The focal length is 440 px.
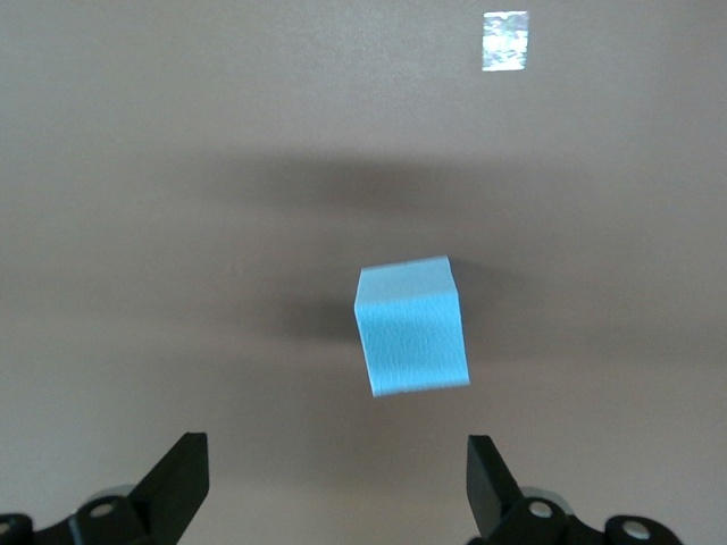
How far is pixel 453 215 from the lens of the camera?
0.29m

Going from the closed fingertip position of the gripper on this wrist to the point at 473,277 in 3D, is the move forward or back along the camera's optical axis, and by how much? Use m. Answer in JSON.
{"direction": "forward", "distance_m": 0.140}

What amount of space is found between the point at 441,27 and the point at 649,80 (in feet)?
0.40

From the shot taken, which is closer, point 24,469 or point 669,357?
point 669,357

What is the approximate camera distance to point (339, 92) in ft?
0.86

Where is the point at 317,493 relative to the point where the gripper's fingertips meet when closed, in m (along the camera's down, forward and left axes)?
(0.131, 0.228, 0.034)

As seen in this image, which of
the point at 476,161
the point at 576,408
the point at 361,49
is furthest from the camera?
the point at 576,408

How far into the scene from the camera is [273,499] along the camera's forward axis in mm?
398

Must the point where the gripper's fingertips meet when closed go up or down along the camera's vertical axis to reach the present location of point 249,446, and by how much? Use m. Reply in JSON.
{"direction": "down", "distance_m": 0.083}

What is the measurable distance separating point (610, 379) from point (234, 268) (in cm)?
29.1

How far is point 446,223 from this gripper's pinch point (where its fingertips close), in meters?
0.17

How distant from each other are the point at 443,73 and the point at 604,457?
1.062ft

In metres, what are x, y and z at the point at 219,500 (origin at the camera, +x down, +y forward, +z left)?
(0.205, 0.403, 0.136)

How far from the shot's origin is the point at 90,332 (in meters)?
0.34

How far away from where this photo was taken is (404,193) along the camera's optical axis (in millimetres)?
285

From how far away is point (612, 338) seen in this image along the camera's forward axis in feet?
1.04

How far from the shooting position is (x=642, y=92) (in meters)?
0.25

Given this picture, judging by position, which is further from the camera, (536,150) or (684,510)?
(684,510)

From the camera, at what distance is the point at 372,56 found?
0.835 feet

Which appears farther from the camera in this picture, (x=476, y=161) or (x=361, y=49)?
(x=476, y=161)

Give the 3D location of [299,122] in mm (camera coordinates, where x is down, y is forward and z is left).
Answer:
(-96, 271, 42)

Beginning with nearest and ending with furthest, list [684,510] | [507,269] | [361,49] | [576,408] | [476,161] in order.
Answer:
[361,49] → [476,161] → [507,269] → [576,408] → [684,510]

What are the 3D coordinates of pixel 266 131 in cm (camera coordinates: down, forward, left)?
(-9.1, 27.4, 6.3)

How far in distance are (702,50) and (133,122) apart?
0.34 meters

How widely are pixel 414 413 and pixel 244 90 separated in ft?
0.86

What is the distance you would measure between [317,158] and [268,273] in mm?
88

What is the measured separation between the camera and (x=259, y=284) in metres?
0.32
